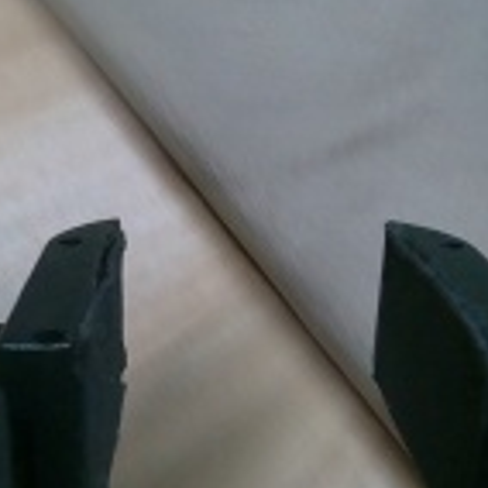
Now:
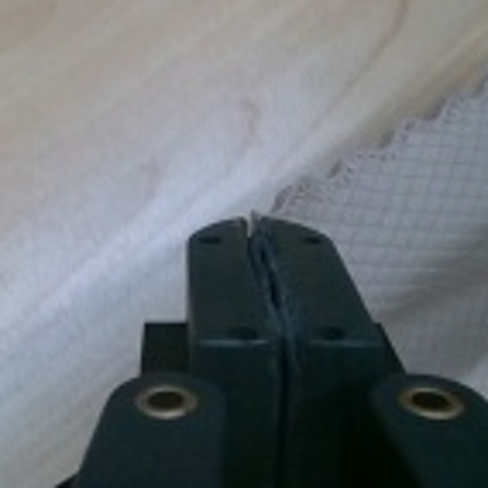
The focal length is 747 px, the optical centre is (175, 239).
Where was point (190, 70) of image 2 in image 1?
out of view
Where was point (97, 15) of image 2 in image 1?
out of view
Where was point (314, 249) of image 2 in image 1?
on the gripper
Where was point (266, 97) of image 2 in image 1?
out of view
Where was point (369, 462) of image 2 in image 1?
on the gripper
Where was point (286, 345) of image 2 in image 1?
on the gripper
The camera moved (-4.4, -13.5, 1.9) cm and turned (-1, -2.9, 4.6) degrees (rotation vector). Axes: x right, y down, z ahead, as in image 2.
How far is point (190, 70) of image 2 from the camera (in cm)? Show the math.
Same point in image 1: out of view, so can't triangulate
Estimated depth ≈ 19.9 cm
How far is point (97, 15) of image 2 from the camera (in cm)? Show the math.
Same point in image 1: out of view, so can't triangulate
Estimated depth ≈ 20.4 cm
